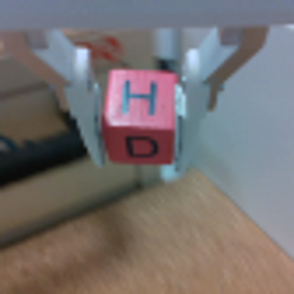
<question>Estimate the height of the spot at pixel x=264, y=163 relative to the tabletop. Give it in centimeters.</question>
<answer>It's 9.4 centimeters up.</answer>
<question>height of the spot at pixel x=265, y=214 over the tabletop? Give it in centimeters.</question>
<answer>It's 2.5 centimeters up.</answer>
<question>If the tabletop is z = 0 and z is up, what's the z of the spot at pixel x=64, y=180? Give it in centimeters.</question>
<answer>Its height is 6.5 centimeters.</answer>
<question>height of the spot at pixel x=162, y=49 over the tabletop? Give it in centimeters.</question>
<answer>Its height is 14.7 centimeters.</answer>
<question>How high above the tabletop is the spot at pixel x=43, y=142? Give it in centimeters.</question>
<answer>Its height is 17.2 centimeters.</answer>
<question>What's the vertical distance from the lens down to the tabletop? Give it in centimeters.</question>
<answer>The camera is at 38.9 centimeters.</answer>
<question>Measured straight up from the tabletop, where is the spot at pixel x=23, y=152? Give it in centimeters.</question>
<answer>It's 17.2 centimeters up.</answer>
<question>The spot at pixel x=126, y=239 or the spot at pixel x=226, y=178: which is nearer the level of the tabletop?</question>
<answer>The spot at pixel x=126, y=239 is lower.</answer>
